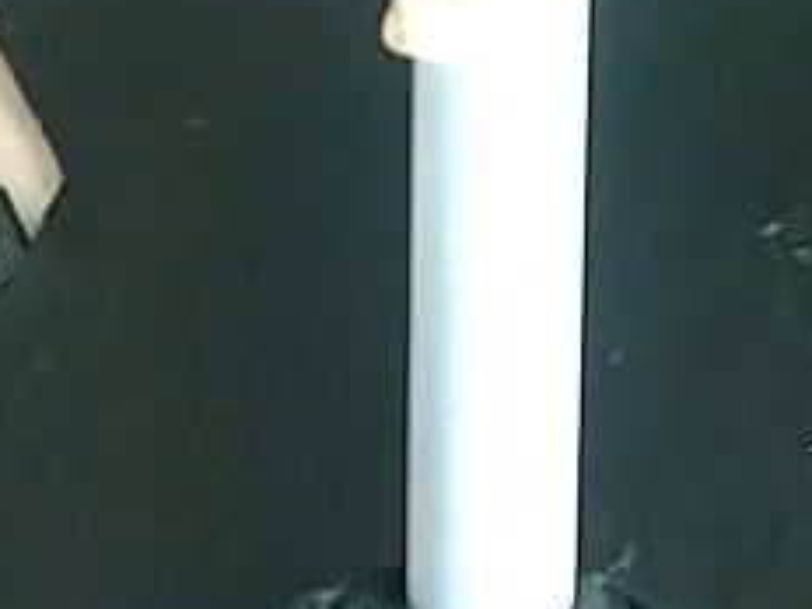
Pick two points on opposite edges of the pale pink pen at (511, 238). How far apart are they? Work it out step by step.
Physical span ≈ 1.4 cm
Opposite edges: (410, 237), (581, 240)
Apparent span = sqrt((581 - 410)^2 + (240 - 237)^2) = 171 px
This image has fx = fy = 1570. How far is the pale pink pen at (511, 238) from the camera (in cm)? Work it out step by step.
Depth = focal length * physical span / apparent span = 1570 * 1.4 / 171 = 12.9 cm
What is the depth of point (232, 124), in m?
0.28
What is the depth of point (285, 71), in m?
0.28
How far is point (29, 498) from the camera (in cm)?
27.8
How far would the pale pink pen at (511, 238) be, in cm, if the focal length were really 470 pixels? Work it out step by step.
Depth = focal length * physical span / apparent span = 470 * 1.4 / 171 = 3.8 cm
